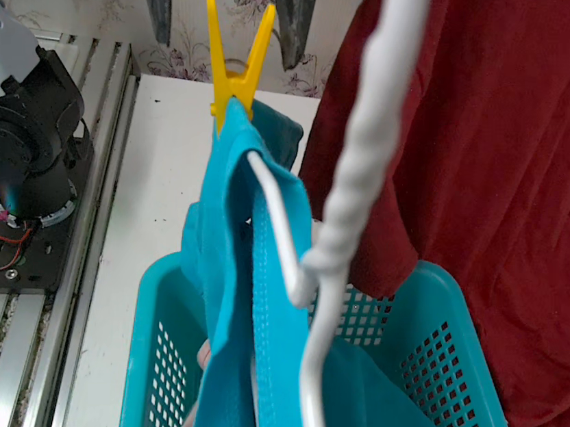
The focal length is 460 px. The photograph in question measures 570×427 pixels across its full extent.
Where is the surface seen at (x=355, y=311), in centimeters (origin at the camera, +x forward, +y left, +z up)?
(41.7, -6.7, -8.5)

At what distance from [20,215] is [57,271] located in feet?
0.211

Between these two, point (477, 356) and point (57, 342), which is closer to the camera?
point (477, 356)

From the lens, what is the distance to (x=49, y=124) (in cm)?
40.9

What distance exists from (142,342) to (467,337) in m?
0.247

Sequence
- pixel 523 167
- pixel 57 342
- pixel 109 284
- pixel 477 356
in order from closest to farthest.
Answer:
pixel 477 356 < pixel 523 167 < pixel 57 342 < pixel 109 284

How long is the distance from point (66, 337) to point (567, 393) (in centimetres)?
47.8

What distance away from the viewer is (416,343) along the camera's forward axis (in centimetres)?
41.0

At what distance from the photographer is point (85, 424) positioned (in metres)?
0.379

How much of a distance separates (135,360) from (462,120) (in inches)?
10.81

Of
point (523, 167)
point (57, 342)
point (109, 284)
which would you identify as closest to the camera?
point (523, 167)

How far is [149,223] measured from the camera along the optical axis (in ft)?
1.712

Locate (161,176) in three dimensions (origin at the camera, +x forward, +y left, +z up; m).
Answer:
(0.572, 0.143, 0.038)

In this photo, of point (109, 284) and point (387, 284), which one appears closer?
point (387, 284)

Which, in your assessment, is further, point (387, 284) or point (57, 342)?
point (57, 342)

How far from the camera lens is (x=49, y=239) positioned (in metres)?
0.479

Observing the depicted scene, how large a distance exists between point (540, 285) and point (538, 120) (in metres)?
0.230

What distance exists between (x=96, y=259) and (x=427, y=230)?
328 mm

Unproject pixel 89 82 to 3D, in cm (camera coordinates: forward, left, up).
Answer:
(66.4, 25.5, 15.8)

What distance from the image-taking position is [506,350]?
1.502ft

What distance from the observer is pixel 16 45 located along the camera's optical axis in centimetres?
38.2

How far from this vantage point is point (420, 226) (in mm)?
398

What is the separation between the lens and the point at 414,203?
15.30 inches
